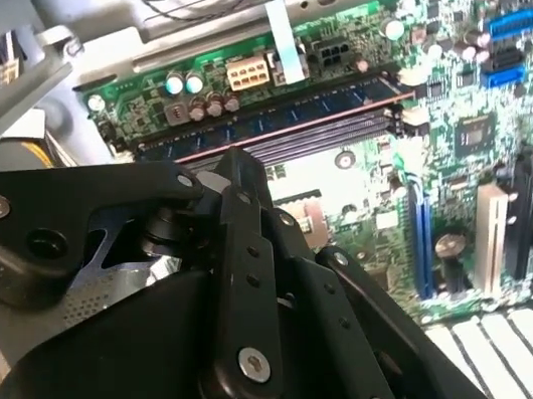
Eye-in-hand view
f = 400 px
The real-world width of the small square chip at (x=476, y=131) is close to 2.2 centimeters.
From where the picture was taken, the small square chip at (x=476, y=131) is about 21.8 centimeters away.
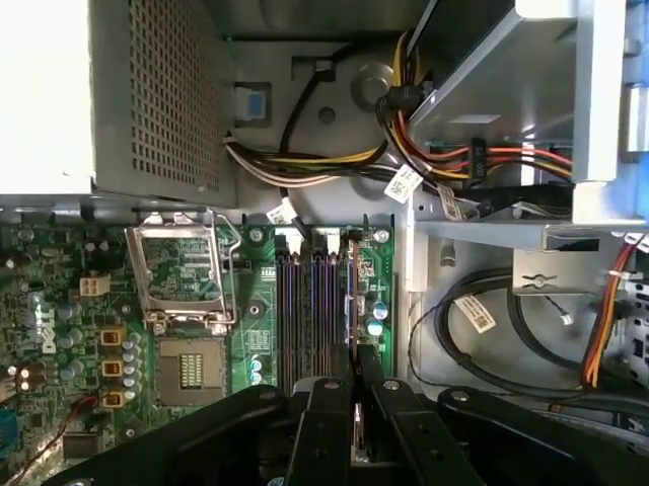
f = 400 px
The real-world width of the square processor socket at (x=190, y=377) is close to 3.9 centimeters.
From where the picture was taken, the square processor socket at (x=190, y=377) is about 23.6 centimeters away.
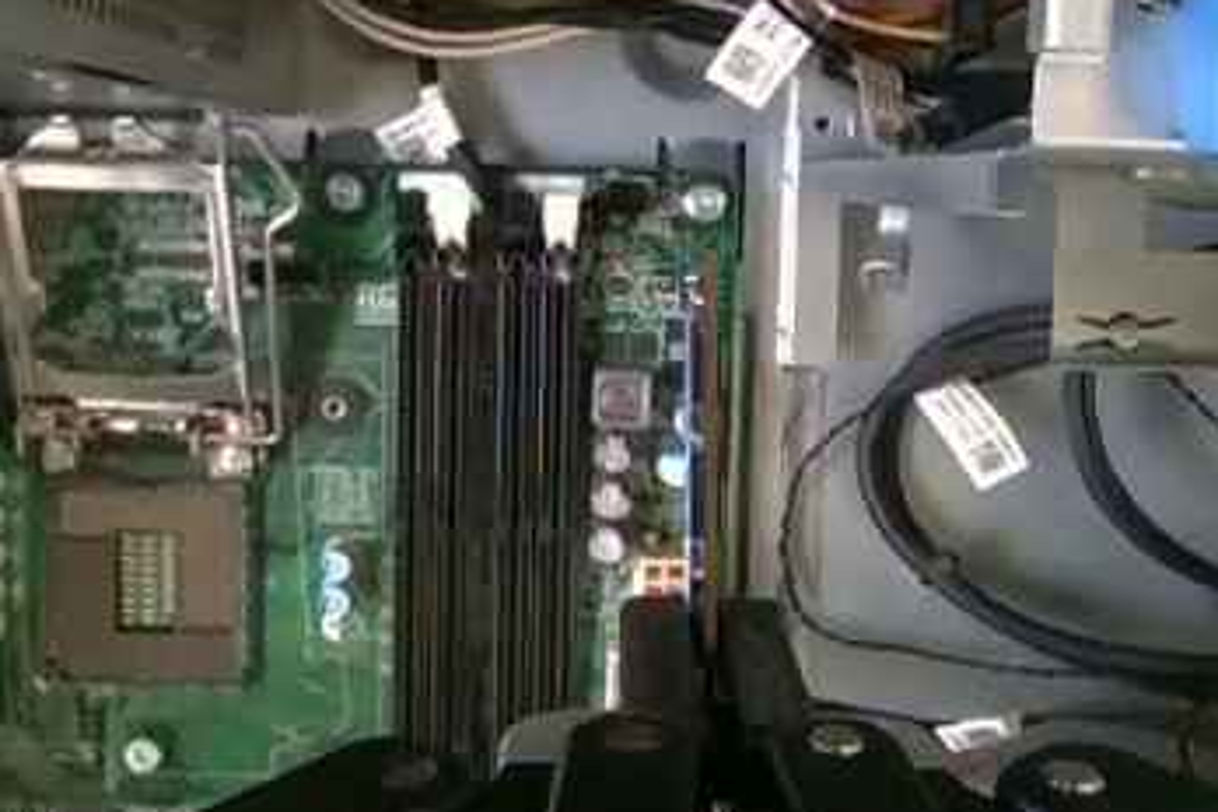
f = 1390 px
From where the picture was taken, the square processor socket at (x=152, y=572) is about 28.2 centimeters away.
